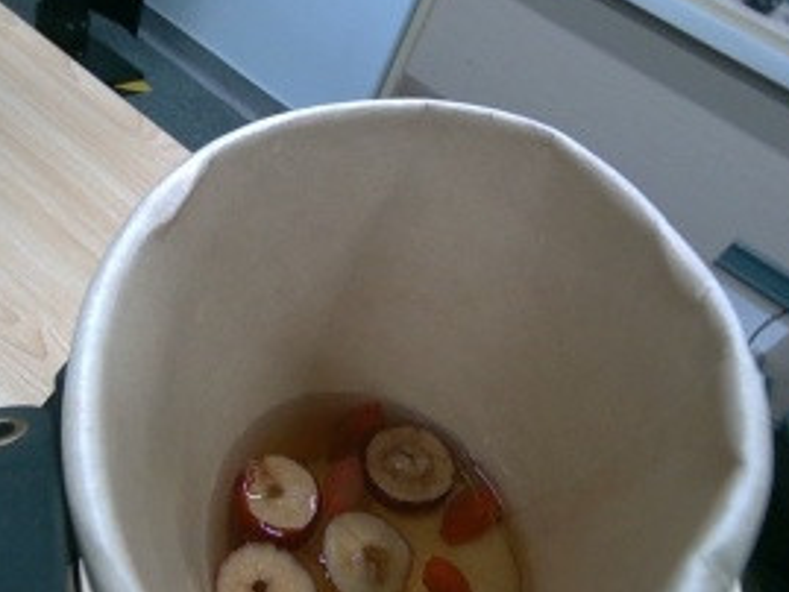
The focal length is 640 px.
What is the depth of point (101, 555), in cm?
5.5
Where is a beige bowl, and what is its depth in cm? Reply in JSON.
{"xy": [394, 250], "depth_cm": 11.7}
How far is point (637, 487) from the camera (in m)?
0.081
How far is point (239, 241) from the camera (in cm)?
9.5
